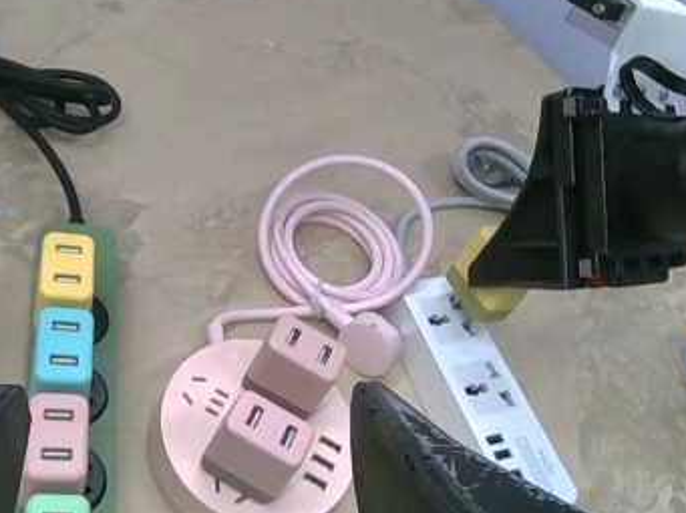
Splitting the image down the middle, would the left piece hold less or more of the white power strip at pixel 455,363 than the right piece?
=> Less
Should a rope on the round pink power strip at pixel 206,383 be pulled rightwards to centre it in the frame?
=> Yes
If I nudge the white power strip at pixel 455,363 away from the round pink power strip at pixel 206,383, which way does it travel in the photo, right or left?
=> Right
